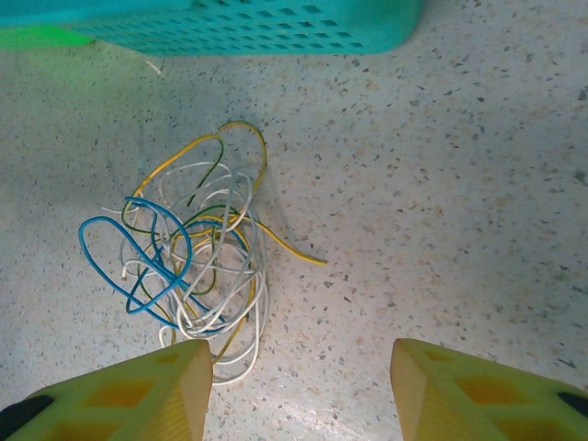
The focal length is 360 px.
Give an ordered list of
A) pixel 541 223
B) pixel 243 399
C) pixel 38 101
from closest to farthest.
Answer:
pixel 541 223 → pixel 243 399 → pixel 38 101

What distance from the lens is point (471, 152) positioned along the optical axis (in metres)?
0.152

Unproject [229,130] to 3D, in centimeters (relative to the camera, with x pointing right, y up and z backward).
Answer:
(-4.1, 5.7, -22.1)

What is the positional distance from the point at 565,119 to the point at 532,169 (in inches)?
0.85

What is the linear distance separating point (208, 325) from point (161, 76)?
0.602 ft

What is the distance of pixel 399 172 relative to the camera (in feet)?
0.545

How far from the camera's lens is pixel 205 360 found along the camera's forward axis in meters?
0.089

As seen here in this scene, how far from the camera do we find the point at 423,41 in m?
0.168

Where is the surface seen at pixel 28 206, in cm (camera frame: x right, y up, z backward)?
(-25.0, 1.7, -33.5)

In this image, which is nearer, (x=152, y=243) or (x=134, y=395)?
(x=134, y=395)

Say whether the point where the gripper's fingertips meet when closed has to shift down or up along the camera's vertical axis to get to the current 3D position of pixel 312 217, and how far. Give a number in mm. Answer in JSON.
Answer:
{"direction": "up", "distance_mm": 38}

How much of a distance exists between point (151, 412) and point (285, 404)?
0.135m

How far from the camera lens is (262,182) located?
20.4 centimetres

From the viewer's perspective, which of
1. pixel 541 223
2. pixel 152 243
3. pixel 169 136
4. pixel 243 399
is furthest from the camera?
pixel 169 136

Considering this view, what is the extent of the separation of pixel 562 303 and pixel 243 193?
0.158 m

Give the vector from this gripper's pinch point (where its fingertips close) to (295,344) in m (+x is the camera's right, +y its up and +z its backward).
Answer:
(-0.001, -0.026, -0.088)

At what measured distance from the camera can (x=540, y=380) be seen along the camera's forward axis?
6.8 centimetres

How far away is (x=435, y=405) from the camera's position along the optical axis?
0.066 meters

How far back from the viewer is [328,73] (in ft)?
0.628

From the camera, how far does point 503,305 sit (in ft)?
0.457

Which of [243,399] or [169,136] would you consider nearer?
[243,399]

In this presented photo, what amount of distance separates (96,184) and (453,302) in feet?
0.883

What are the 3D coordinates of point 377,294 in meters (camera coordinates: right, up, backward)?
(0.037, -0.032, -0.164)

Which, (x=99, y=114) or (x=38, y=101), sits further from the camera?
(x=38, y=101)

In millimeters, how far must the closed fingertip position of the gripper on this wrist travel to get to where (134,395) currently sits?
40

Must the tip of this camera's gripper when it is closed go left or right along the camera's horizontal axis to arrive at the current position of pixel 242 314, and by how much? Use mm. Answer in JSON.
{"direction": "left", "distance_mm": 30}

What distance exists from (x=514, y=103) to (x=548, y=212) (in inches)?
1.84
